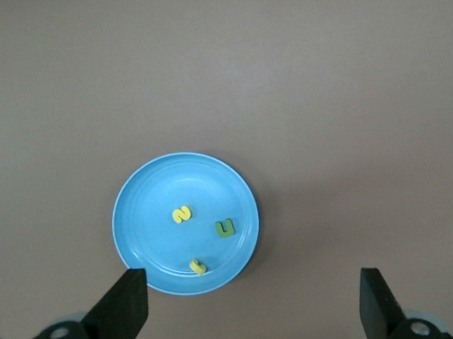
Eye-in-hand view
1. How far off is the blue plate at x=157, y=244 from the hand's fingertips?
roughly 0.388m
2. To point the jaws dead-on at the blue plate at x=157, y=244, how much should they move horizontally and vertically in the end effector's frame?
left: 0.159m / down: 0.116m
